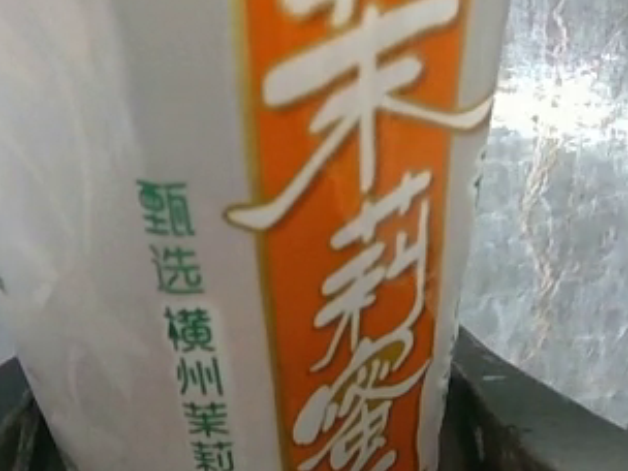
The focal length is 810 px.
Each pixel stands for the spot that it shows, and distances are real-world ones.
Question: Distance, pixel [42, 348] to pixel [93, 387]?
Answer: 6 mm.

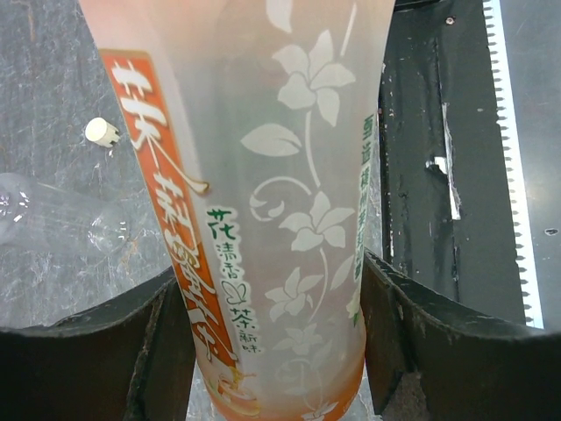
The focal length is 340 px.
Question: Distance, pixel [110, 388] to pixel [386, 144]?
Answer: 356 mm.

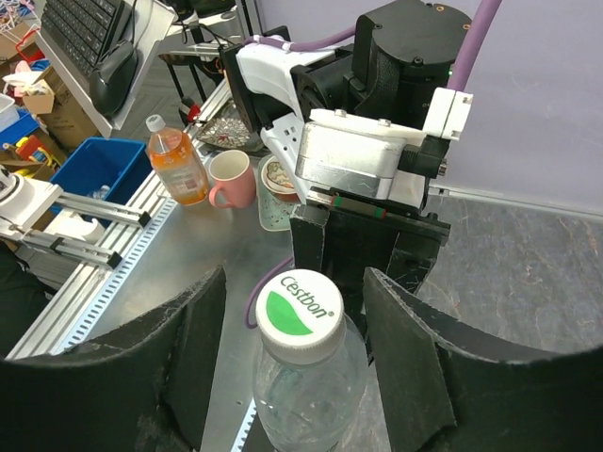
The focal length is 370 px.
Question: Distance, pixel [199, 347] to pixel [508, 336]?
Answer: 585 mm.

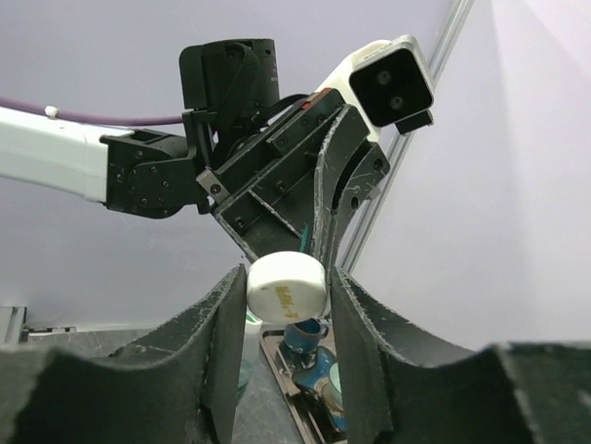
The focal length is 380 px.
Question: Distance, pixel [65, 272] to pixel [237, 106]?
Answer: 647 mm.

